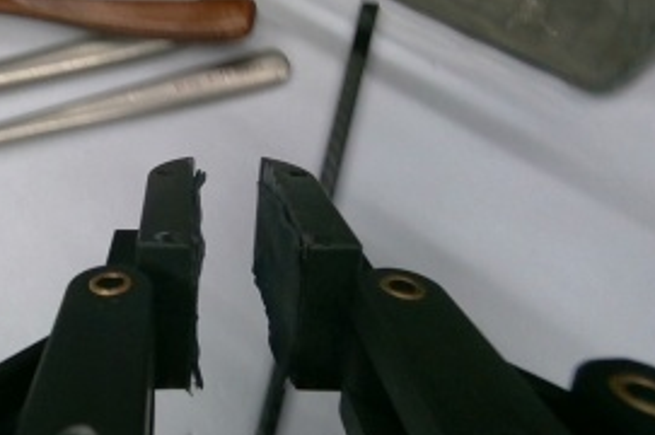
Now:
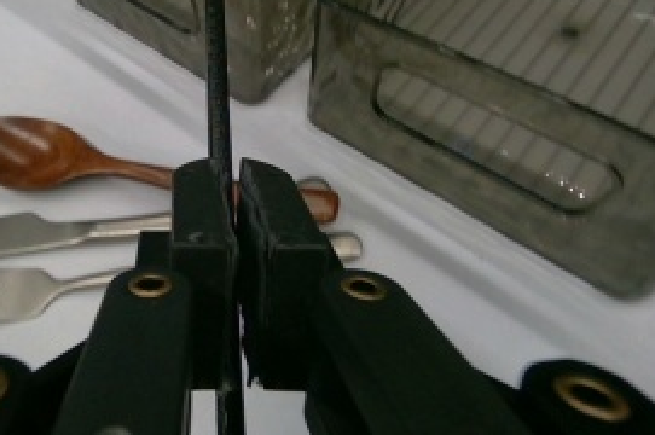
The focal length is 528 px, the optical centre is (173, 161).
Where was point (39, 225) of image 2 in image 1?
out of view
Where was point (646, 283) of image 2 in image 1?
[631, 68]
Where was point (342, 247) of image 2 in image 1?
[265, 71]
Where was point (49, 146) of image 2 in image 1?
out of view
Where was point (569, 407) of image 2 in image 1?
on the gripper
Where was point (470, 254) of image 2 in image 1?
[420, 62]
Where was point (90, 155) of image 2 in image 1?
out of view
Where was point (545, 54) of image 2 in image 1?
out of view
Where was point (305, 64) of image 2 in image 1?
out of view
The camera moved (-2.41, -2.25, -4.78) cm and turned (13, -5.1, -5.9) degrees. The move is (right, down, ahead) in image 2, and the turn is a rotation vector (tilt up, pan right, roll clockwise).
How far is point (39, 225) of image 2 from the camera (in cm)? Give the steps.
Same point in image 1: out of view, so can't triangulate
Depth by eye ≈ 24.3 cm
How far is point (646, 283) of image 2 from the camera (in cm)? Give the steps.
Same point in image 1: (631, 68)
Lens distortion: small
Without the rotation = (631, 68) rotated by (-13, 5.1, 5.9) degrees = (720, 240)
Parallax in x = 720 - 646 = 74 px
Pixels from centre = 720 - 173 = 547 px
Depth = (focal length × move right - pixels from centre × move ahead) / parallax = (528 × (-2.41) - 547 × (-4.78)) / 74 = (-1272.48 - (-2614.66)) / 74 = 1342.18 / 74 = 18.1 cm
